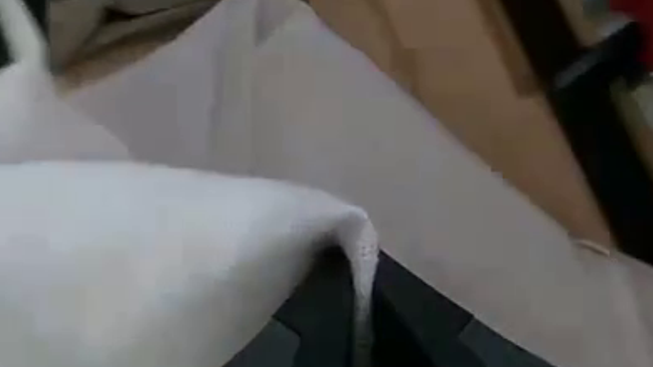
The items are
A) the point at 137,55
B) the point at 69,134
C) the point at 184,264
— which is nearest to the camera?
the point at 184,264

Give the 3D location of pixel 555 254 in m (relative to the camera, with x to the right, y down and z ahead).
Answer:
(0.105, 0.033, 0.251)

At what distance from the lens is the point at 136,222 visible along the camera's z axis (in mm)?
133

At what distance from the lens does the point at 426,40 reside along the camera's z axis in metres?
0.300

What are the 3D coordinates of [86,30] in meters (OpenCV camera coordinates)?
(-0.138, -0.087, 0.307)

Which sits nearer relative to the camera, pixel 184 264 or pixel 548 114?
pixel 184 264

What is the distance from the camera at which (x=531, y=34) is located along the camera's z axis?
0.958ft

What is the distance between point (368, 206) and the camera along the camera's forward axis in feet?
0.875

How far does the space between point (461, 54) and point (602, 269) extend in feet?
0.424

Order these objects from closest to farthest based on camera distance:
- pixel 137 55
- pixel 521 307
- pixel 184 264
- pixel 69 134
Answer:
1. pixel 184 264
2. pixel 69 134
3. pixel 521 307
4. pixel 137 55

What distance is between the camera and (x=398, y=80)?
293 millimetres

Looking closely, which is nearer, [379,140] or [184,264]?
[184,264]

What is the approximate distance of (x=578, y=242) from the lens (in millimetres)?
252

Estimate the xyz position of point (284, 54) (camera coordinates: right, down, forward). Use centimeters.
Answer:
(-2.3, -7.1, 29.8)

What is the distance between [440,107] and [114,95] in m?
0.175

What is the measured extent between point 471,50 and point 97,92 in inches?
8.08

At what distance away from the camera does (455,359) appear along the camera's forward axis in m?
0.064

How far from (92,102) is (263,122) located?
0.095m

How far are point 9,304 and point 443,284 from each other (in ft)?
0.574

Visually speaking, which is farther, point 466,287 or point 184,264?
point 466,287

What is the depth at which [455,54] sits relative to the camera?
0.969 ft

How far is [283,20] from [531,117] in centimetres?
14.3

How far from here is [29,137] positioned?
0.157 m
